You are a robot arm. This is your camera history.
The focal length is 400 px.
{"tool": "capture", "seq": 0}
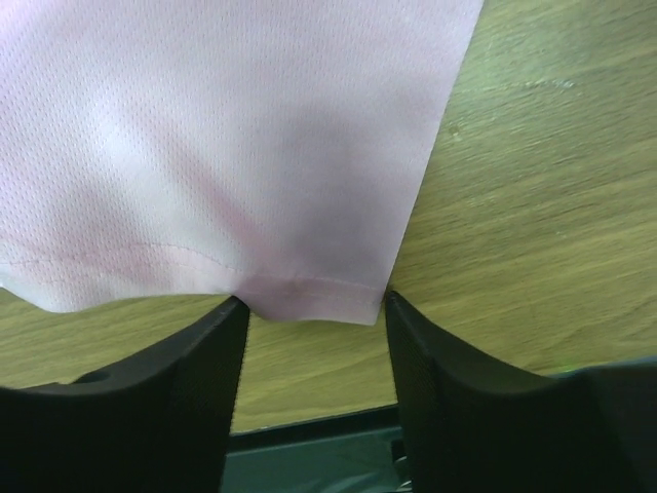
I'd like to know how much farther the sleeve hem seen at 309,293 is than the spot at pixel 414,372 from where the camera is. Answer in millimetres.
46
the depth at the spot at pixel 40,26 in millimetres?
98
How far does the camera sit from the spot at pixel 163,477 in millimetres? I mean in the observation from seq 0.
76
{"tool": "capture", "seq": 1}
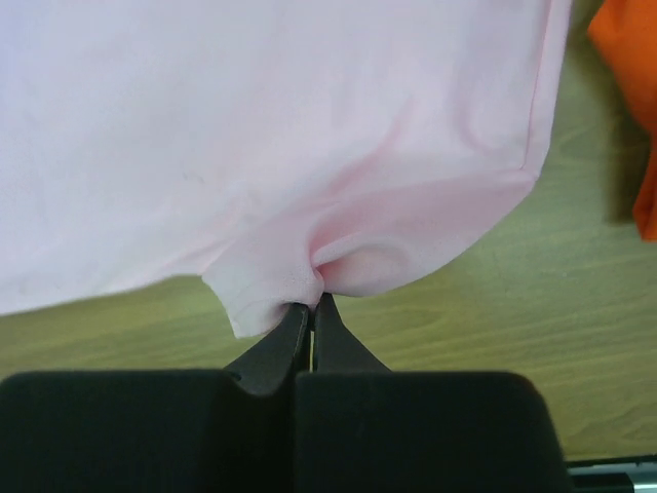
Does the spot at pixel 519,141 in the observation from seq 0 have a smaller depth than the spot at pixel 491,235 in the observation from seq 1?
yes
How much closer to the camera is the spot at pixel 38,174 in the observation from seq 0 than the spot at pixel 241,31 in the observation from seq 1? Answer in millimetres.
97
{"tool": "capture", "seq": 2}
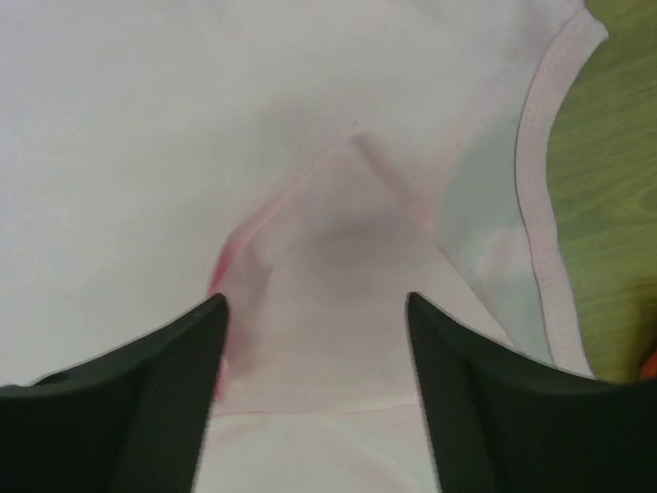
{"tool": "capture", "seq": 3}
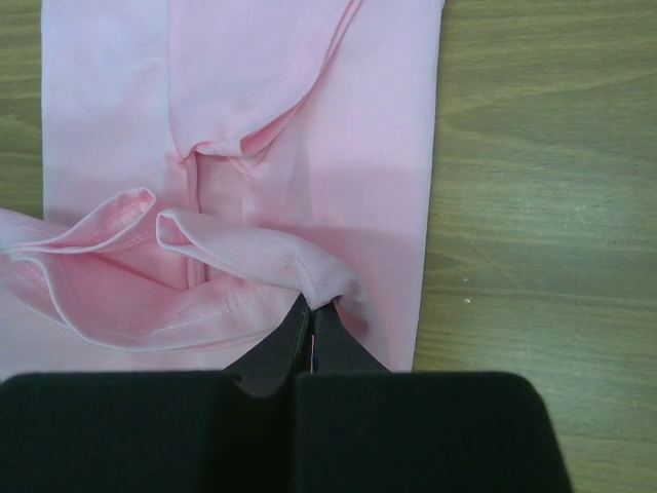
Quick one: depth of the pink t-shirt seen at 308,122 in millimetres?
217
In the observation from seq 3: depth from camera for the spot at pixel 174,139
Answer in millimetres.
216
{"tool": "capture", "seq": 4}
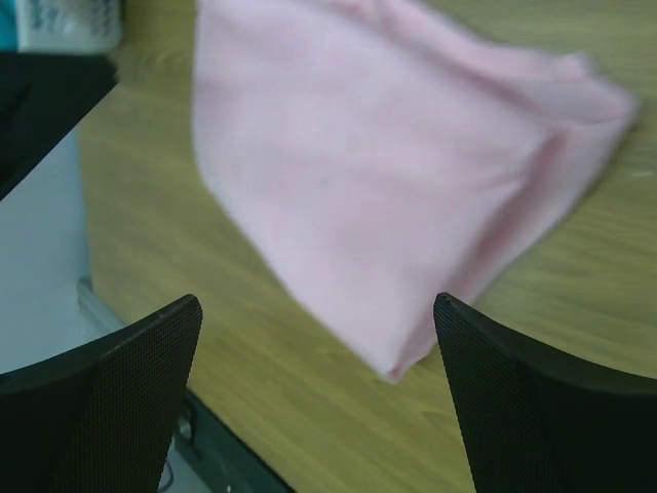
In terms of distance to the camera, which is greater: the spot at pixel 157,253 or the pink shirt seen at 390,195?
spot at pixel 157,253
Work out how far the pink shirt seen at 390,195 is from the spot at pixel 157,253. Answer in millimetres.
370
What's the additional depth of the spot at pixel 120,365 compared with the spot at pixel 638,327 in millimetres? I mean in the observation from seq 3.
33
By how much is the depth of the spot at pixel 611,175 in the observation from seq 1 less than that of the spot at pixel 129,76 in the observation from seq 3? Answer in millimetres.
36
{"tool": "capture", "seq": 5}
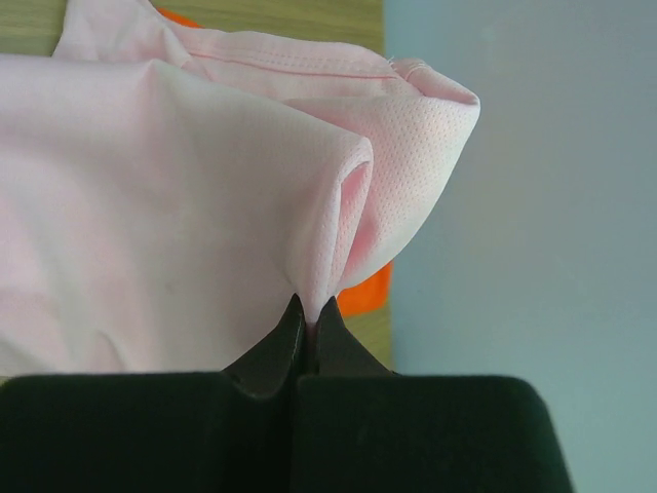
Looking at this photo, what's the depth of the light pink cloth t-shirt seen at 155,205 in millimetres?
190
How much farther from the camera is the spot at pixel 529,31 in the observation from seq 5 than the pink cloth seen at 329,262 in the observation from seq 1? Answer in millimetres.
132
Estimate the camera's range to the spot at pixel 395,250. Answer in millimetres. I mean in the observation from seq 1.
204
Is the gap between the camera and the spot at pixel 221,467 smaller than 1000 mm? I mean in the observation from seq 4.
yes
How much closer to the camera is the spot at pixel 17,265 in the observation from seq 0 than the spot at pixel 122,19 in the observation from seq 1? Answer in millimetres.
94
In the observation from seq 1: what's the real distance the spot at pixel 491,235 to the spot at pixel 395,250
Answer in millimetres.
58
